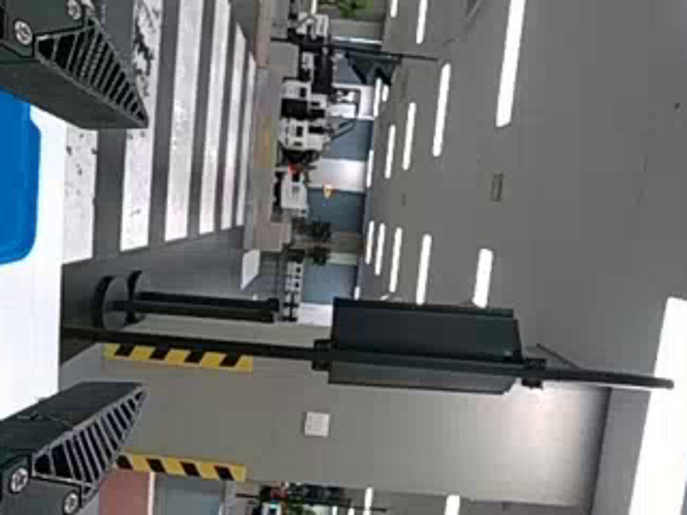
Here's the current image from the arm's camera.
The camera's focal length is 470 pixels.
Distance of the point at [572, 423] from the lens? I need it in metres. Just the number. 2.56
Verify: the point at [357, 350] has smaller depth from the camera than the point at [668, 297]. yes
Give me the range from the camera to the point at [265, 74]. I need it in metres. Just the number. 6.77
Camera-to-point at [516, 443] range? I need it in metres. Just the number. 2.56
